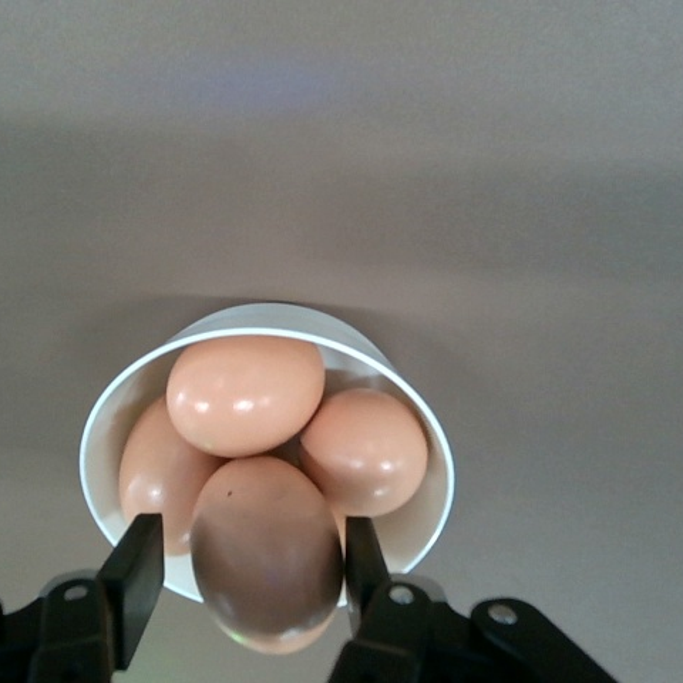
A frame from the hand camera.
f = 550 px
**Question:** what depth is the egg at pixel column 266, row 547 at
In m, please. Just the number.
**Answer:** 0.140

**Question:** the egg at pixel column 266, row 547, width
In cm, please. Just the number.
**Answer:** 4.0

